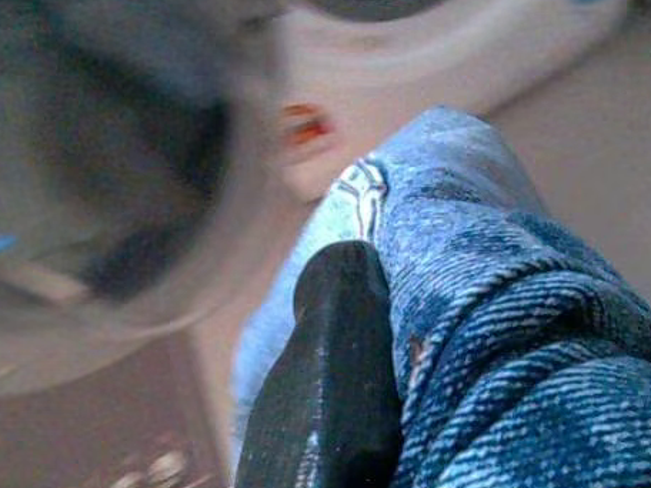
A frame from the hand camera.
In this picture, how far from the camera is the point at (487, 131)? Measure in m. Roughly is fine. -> ~0.15 meters
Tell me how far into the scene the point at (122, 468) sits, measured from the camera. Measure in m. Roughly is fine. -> ~0.80 meters
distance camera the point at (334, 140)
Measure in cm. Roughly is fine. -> ~69 centimeters
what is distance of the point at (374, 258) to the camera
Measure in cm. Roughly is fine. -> ~8 centimeters
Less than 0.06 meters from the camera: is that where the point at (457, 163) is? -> nope
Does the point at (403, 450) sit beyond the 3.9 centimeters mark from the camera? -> yep
